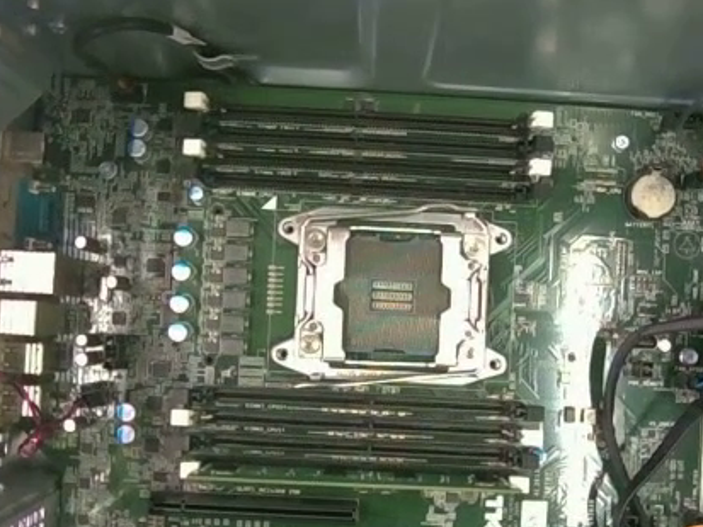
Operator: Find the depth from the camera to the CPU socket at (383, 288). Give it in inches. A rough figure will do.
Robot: approx. 12 inches
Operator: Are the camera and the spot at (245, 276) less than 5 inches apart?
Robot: no
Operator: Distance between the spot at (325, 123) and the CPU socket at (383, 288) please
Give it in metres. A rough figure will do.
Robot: approx. 0.08 metres
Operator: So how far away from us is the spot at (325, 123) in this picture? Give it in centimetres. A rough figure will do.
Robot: approx. 31 centimetres
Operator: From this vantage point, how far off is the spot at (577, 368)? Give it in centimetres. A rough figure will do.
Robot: approx. 29 centimetres
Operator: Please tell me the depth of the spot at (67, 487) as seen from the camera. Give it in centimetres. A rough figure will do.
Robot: approx. 30 centimetres
